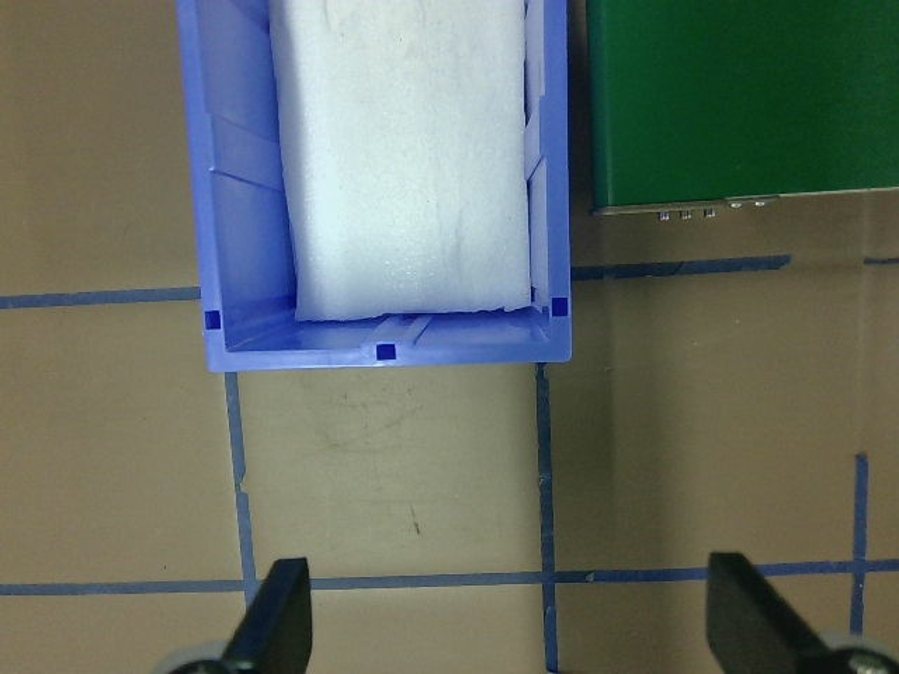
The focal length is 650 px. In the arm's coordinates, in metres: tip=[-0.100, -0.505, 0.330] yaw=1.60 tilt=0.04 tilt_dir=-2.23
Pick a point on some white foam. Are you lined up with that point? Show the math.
White foam: at (401, 91)
Spot straight below the gripper: (488, 377)
Error right in the image ≈ -0.056 m
Error up in the image ≈ 0.202 m
Image right, in the arm's axes = (cos(yaw), sin(yaw)) = (cos(1.60), sin(1.60)) = (-0.029, 1.000)
Image up, in the arm's axes = (-sin(yaw), cos(yaw)) = (-1.000, -0.029)
Move = error right × image right + error up × image up = -0.056 × (-0.029, 1.000) + 0.202 × (-1.000, -0.029) = (-0.200, -0.062) m
New position = tip + move = (-0.100, -0.505) + (-0.200, -0.062) = (-0.300, -0.567) m
Length of the move = √((-0.200)² + (-0.062)²) = 0.209 m
Lined up (within 0.02 m)? 0.209 ≥ 0.02, so no
